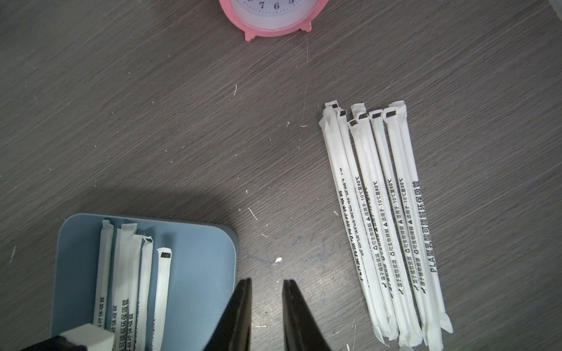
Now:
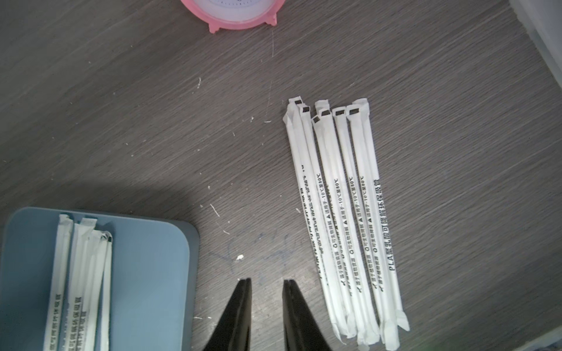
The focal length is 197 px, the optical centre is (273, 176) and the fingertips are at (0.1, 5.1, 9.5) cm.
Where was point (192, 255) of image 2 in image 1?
[236, 258]
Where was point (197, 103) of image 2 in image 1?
[234, 110]
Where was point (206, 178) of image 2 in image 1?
[244, 183]
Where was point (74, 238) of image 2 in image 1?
[116, 243]
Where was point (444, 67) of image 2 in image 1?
[482, 67]
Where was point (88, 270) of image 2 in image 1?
[132, 273]
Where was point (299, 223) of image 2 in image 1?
[337, 226]
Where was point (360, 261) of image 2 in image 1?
[401, 263]
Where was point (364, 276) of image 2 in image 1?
[405, 277]
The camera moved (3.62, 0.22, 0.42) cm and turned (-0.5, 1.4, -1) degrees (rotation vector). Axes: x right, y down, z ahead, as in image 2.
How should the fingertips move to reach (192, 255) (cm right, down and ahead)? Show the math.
Same point in image 1: (236, 258)
Lens distortion: small
With the camera's turn undone = (236, 258) rotated by (0.5, -1.4, 1) degrees = (230, 256)
Shift in x = 230 - 192 = 38 px
Pixels from centre = 230 - 273 = -43 px
Depth = (focal length · move right - pixels from centre · move ahead) / shift = (197 · 3.62 - (-43) · 0.42) / 38 = (713.14 - (-18.06)) / 38 = 731.2 / 38 = 19.2 cm
Right of the camera ≈ -7.8 cm
Down from the camera ≈ 7.2 cm
Offset = (right, down, depth) - fingertips = (-7.8, 7.2, 19.2) - (0.1, 5.1, 9.5) = (-7.9, 2.1, 9.7) cm
Between the fingers? no
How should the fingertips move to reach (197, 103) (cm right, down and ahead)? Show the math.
Same point in image 1: (234, 110)
Lens distortion: small
With the camera's turn undone = (234, 110) rotated by (0.5, -1.4, 1) degrees = (230, 107)
Shift in x = 230 - 197 = 33 px
Pixels from centre = 230 - 273 = -43 px
Depth = (focal length · move right - pixels from centre · move ahead) / shift = (197 · 3.62 - (-43) · 0.42) / 33 = (713.14 - (-18.06)) / 33 = 731.2 / 33 = 22.2 cm
Right of the camera ≈ -8.5 cm
Down from the camera ≈ -7.7 cm
Offset = (right, down, depth) - fingertips = (-8.5, -7.7, 22.2) - (0.1, 5.1, 9.5) = (-8.6, -12.8, 12.7) cm
Between the fingers? no
